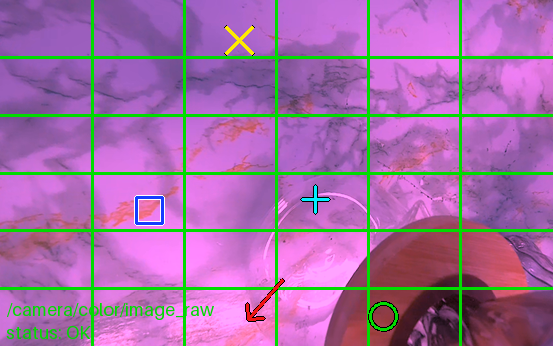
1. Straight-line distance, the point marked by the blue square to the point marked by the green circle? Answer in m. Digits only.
0.15
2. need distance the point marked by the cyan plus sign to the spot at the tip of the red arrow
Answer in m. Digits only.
0.09
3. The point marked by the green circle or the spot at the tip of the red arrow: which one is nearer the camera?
point marked by the green circle
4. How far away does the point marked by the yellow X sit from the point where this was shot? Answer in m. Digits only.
0.21
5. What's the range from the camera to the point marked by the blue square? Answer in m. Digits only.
0.21
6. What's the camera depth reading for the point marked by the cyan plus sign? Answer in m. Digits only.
0.23
